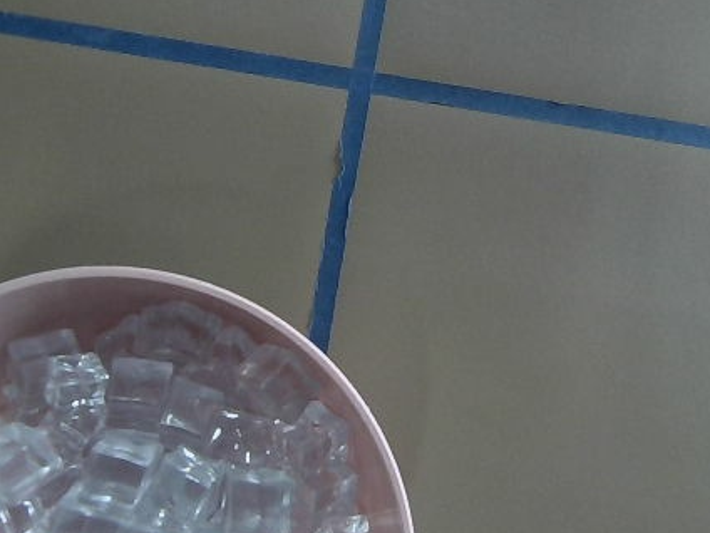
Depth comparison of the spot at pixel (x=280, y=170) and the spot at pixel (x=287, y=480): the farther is the spot at pixel (x=280, y=170).
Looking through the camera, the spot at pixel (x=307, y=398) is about 31 cm away.
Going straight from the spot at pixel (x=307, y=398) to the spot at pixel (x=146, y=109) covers 15 cm.
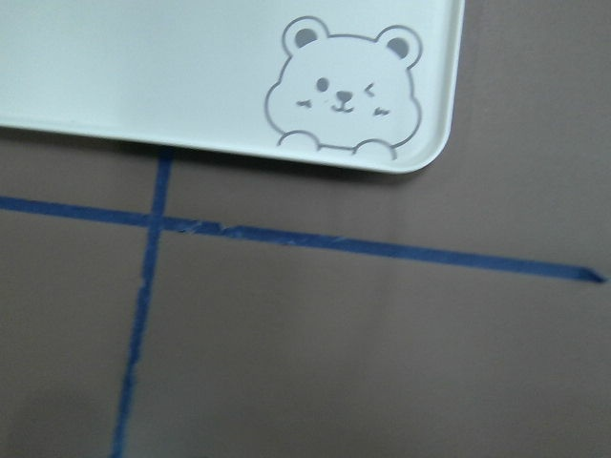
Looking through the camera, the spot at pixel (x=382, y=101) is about 32 cm away.
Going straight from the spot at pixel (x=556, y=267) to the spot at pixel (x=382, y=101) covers 17 cm.
